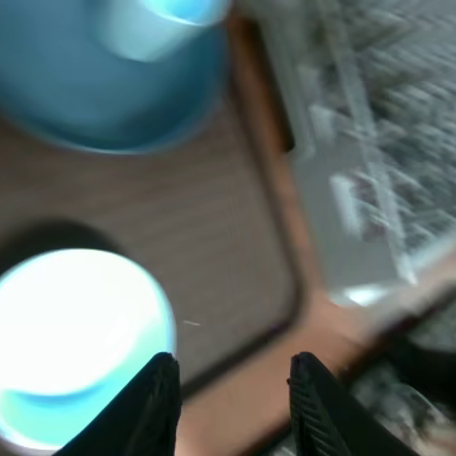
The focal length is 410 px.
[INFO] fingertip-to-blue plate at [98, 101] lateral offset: Left: 10.4 cm.
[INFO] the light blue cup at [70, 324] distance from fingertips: 22.8 cm.
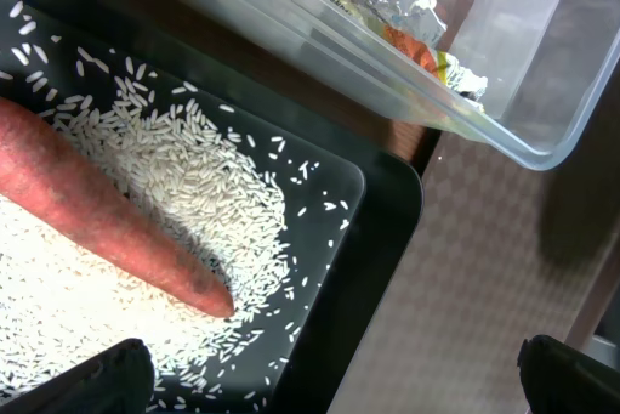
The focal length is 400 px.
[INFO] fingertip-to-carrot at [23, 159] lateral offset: Left: 10.1 cm.
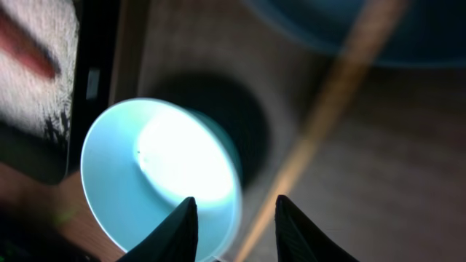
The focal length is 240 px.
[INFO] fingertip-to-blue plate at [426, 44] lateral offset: Right: 11.3 cm.
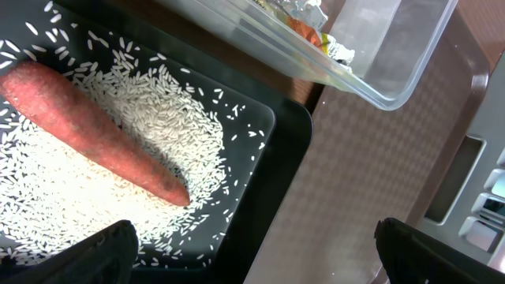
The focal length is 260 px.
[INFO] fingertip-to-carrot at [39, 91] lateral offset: Left: 10.5 cm.
